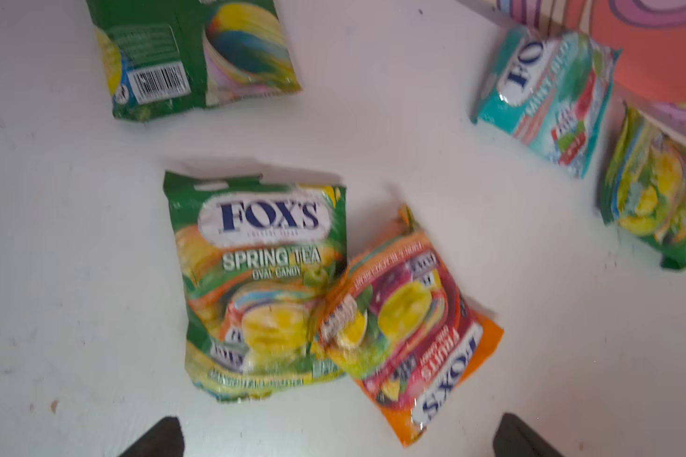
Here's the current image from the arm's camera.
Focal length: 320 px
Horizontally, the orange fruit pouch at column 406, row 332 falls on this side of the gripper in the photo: right
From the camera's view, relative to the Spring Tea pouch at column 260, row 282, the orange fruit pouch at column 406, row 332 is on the right.
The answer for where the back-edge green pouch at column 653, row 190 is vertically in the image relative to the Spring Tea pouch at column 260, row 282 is up.
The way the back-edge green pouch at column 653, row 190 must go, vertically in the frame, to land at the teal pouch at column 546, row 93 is up.
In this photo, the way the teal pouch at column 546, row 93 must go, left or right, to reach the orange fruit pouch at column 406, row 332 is left.
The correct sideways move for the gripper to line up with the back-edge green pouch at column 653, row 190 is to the right.
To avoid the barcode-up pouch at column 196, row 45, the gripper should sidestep right.
